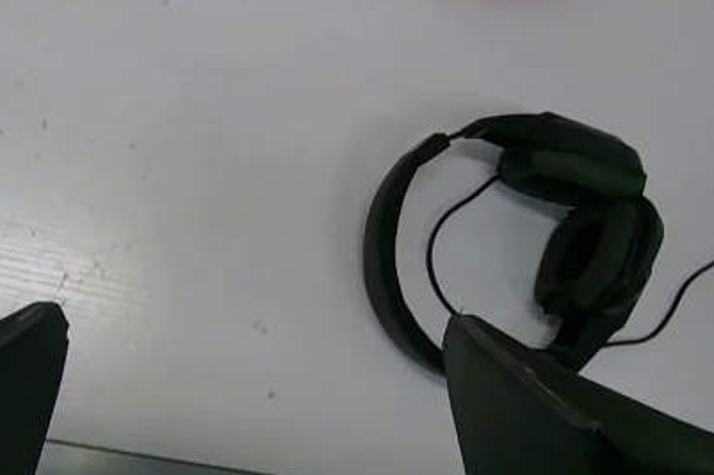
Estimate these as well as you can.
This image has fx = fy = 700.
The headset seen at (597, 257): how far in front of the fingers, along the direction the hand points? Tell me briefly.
18.8 centimeters.
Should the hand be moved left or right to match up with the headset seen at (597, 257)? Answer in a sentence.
It's right for the headset seen at (597, 257).
